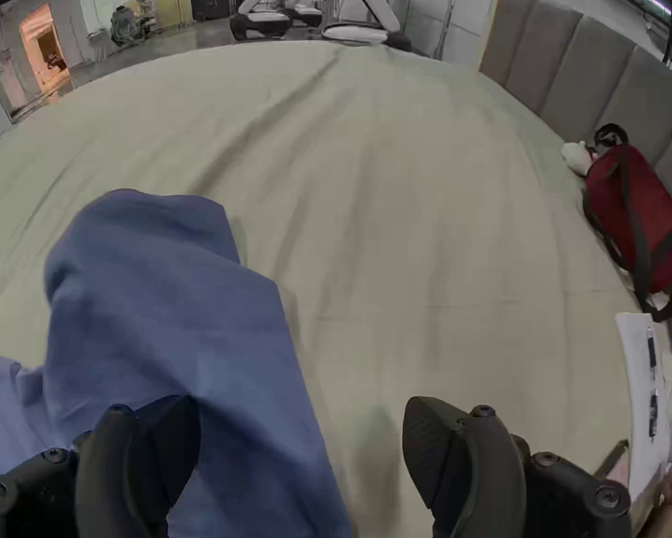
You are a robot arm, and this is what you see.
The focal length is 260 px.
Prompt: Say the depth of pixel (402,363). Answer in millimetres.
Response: Approx. 130 millimetres

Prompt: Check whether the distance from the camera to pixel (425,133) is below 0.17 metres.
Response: No

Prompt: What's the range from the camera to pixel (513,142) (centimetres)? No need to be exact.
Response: Approx. 31 centimetres

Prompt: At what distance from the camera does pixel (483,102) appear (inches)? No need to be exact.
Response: Approx. 16 inches

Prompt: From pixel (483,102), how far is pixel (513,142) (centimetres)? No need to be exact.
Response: Approx. 16 centimetres

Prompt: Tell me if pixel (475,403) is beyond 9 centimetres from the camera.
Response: Yes

